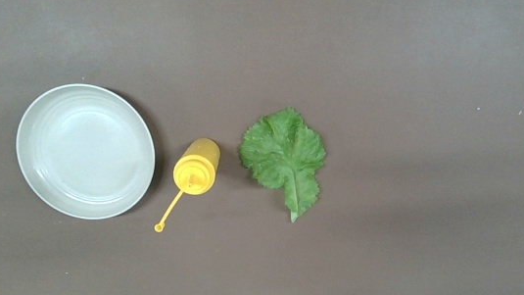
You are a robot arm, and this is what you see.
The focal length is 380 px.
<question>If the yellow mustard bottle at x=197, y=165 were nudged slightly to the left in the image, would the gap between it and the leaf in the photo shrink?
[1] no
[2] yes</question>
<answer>1</answer>
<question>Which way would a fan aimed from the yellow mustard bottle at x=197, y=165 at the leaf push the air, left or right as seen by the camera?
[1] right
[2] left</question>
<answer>1</answer>
